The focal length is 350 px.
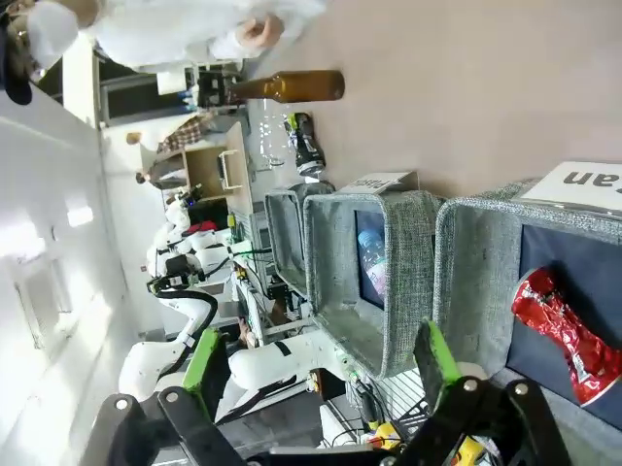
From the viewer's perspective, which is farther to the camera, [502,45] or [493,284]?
[493,284]

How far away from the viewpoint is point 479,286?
0.332 meters

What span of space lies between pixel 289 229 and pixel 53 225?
3.177 m

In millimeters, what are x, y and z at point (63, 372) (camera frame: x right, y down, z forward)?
(-2077, 1117, 2278)

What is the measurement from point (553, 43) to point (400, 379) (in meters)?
0.805

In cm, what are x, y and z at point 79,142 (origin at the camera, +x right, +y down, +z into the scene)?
(-323.9, -134.9, 402.9)

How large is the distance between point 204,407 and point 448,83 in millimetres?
381

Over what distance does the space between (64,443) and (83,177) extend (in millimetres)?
3475

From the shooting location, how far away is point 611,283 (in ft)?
0.665

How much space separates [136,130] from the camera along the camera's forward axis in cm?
483.0

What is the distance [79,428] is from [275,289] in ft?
6.857

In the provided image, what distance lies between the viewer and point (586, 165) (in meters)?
0.208

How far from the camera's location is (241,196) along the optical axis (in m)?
2.326

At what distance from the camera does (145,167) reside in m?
4.725

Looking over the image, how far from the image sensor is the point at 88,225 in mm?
3965

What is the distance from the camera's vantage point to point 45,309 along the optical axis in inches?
90.39

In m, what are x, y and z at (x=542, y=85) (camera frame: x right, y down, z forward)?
(0.199, -0.132, 0.236)

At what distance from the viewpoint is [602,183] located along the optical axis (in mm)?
178

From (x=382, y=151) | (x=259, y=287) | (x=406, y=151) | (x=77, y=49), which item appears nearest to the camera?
(x=406, y=151)

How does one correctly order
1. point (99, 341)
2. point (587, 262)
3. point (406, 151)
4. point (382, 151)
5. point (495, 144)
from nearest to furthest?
point (587, 262)
point (495, 144)
point (406, 151)
point (382, 151)
point (99, 341)

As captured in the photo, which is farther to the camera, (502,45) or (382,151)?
(382,151)

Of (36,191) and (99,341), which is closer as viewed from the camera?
(36,191)

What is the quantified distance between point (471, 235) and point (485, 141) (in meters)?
0.099
